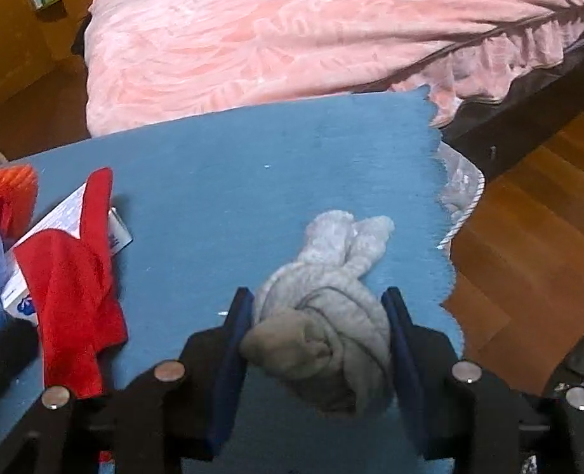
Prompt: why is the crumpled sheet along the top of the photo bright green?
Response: it isn't green, it's pale pink.

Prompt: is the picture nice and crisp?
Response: no, it looks a bit soft and smudgy, with fine detail lost.

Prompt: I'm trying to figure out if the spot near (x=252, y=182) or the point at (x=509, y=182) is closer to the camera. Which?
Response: The nearer one is the spot near (x=252, y=182).

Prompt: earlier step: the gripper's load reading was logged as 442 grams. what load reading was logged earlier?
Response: 442 grams

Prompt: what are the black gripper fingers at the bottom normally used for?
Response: grabbing and holding things

